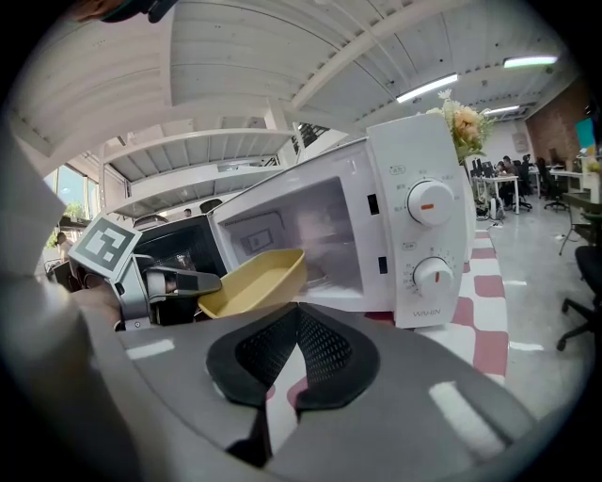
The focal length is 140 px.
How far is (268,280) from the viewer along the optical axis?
0.25 metres

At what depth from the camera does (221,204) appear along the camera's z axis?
26.9cm

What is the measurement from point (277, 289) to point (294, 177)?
0.492 ft

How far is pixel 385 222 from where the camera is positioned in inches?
5.82

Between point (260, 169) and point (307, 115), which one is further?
point (307, 115)

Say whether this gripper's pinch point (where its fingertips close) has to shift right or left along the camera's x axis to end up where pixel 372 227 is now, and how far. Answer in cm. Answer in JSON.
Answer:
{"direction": "right", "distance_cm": 9.6}

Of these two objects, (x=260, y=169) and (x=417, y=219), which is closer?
(x=417, y=219)

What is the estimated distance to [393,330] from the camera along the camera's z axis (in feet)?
0.20

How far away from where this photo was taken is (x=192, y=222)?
0.26 m

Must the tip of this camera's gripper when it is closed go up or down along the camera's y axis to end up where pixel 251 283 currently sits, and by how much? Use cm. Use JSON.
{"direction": "down", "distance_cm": 3.4}

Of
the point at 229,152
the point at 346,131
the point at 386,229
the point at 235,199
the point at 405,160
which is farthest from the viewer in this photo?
the point at 346,131

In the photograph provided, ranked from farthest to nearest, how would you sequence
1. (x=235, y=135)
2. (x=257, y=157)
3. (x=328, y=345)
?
(x=257, y=157), (x=235, y=135), (x=328, y=345)

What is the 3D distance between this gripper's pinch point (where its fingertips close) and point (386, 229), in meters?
0.13

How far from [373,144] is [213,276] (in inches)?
10.07

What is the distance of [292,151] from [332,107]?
169.4 cm

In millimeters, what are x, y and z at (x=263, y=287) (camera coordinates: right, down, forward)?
(-62, 88, 234)

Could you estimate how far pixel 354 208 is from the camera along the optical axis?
0.17 meters

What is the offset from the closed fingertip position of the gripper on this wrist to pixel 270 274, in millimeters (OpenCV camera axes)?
(-49, 20, 159)

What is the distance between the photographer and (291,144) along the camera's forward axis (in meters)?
1.88

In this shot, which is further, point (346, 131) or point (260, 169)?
point (346, 131)

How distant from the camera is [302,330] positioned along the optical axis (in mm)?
95

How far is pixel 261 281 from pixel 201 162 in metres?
1.83

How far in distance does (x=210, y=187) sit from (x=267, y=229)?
1.13 m

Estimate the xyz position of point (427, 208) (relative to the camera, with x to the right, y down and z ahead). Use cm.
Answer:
(10.7, -2.4, 9.5)

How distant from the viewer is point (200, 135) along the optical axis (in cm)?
91.5

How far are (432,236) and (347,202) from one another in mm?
100

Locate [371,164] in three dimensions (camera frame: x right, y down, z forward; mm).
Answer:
(78, -79, 136)
